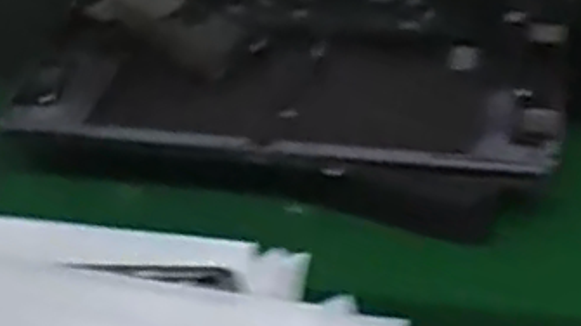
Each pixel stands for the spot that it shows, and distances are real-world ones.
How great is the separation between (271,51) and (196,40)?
0.120ft

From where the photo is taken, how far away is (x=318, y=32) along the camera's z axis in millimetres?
518

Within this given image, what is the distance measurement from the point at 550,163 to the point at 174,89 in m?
0.184

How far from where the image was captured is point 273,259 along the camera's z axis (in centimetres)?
33.3

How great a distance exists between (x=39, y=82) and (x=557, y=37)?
249 millimetres

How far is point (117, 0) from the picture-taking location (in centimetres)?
54.3

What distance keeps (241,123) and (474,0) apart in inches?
5.47

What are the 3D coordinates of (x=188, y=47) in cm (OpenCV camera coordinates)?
(-5.0, -5.6, 51.4)

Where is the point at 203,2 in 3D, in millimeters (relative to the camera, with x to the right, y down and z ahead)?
(-45, -84, 554)

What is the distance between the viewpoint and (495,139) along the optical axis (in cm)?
44.3

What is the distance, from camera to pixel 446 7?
0.535 meters

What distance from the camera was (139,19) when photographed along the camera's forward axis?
1.745 ft

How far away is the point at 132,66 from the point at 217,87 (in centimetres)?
4.4

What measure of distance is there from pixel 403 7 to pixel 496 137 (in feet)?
0.405

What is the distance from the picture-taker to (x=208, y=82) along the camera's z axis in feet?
1.658

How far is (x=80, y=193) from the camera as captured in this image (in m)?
0.479

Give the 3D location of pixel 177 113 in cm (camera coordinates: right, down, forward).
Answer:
(-5.3, -2.3, 49.8)

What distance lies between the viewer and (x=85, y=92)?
1.657ft
